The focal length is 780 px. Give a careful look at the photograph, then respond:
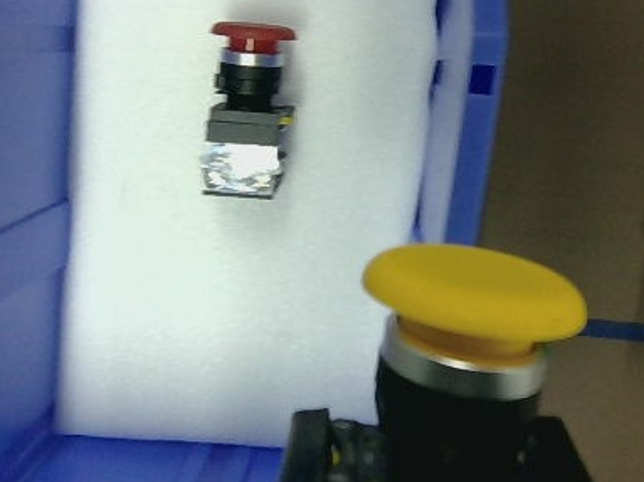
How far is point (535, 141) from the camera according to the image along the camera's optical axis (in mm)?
399

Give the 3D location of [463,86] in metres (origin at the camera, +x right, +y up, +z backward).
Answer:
(0.053, 0.058, -0.284)

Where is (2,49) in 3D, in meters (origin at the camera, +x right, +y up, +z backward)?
(-0.124, 0.075, -0.308)

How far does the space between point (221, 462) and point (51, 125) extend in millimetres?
183

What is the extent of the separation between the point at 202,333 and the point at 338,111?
0.133 m

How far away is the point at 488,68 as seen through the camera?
0.900ft

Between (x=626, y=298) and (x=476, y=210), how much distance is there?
17.1 cm

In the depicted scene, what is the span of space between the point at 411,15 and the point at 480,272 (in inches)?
9.47

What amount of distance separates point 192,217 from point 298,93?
82 millimetres

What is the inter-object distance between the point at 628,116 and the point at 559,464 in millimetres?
302

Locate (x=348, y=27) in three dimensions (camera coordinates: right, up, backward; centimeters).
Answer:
(1.3, 10.2, -36.7)

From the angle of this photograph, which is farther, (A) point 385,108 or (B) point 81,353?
(B) point 81,353

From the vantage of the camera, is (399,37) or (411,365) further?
(399,37)

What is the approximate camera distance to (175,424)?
417 mm

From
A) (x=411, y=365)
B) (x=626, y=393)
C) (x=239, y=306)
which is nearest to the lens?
(x=411, y=365)

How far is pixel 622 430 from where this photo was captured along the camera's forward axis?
0.439 meters

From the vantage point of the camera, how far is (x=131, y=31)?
1.226 ft

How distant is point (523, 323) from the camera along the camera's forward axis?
140mm

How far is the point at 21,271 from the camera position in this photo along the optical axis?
1.152 feet

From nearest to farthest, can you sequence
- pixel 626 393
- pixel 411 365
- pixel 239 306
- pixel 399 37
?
pixel 411 365, pixel 399 37, pixel 239 306, pixel 626 393

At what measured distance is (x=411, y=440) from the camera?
0.145 meters

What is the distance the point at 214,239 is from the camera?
39.7 centimetres
